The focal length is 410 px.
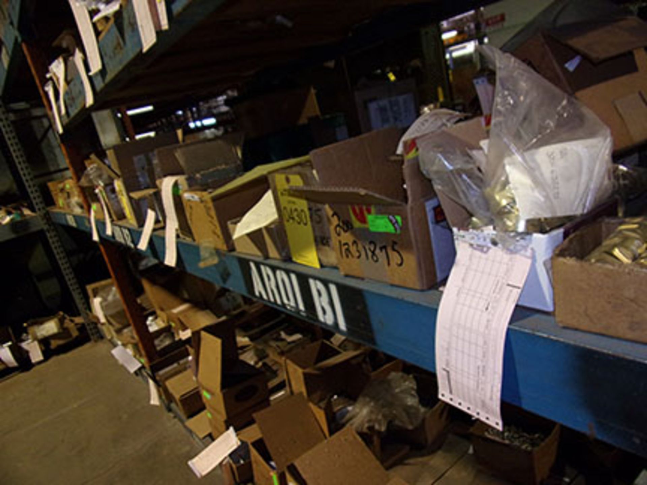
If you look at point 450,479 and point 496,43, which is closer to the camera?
point 450,479

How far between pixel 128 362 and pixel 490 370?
2.75 m

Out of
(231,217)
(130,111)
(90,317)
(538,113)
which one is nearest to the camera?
(538,113)

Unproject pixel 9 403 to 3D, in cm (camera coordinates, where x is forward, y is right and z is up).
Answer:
(284, -217, -112)

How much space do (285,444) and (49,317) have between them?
2968 mm

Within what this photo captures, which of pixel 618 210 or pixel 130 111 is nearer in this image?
pixel 618 210

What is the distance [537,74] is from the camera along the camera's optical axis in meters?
0.58

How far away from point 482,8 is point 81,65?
3.85 ft

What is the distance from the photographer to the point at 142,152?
178cm

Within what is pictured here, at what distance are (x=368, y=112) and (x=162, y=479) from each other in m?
1.85

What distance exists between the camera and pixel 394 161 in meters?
0.84

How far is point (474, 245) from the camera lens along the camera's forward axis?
1.70 ft

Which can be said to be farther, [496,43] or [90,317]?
[496,43]

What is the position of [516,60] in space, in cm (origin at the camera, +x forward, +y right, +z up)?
(57, 27, 25)

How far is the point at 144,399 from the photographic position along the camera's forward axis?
2506 millimetres

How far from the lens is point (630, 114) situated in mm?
695

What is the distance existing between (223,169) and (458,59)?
5.92 m

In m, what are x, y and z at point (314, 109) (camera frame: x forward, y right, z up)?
(1.63, -0.04, 0.53)

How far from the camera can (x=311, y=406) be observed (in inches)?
61.0

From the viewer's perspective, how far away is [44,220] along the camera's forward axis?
10.2 feet

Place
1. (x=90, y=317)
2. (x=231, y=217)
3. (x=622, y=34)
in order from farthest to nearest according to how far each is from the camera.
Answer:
(x=90, y=317), (x=231, y=217), (x=622, y=34)

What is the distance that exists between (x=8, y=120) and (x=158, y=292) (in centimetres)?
163

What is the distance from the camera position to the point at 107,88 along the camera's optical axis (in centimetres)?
119
